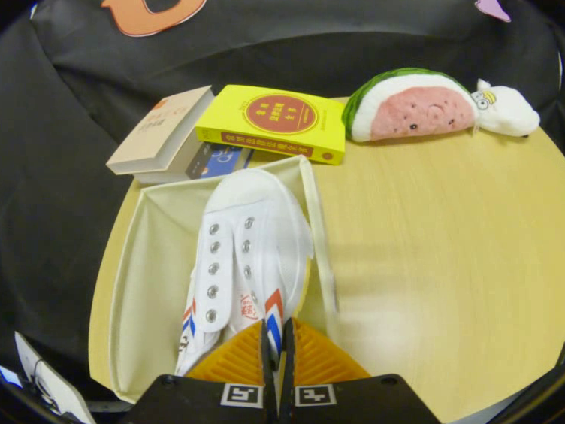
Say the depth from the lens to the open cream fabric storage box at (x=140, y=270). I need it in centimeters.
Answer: 21.7 centimeters.
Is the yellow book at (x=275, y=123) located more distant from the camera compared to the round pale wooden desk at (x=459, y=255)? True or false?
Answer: true
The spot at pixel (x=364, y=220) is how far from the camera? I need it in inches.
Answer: It's roughly 13.2 inches from the lens.
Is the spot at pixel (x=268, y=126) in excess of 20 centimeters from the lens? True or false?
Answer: true
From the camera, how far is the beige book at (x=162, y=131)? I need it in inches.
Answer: Roughly 15.8 inches from the viewpoint.
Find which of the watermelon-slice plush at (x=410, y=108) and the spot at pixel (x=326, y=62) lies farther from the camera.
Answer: My answer is the spot at pixel (x=326, y=62).
